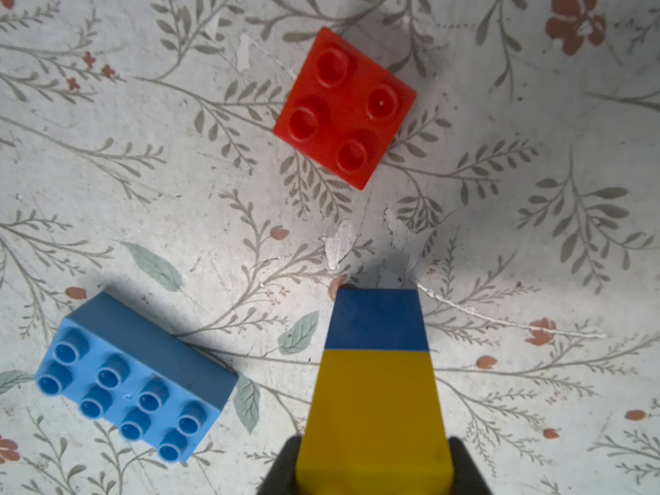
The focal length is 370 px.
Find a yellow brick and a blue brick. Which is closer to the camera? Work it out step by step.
Yellow brick: at (374, 472), depth ≈ 7.4 cm
Blue brick: at (136, 380), depth ≈ 13.9 cm
Depths: 7.4 < 13.9
Closer to the camera: yellow brick
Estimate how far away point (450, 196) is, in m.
0.135
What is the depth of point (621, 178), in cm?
13.2
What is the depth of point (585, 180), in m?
0.133
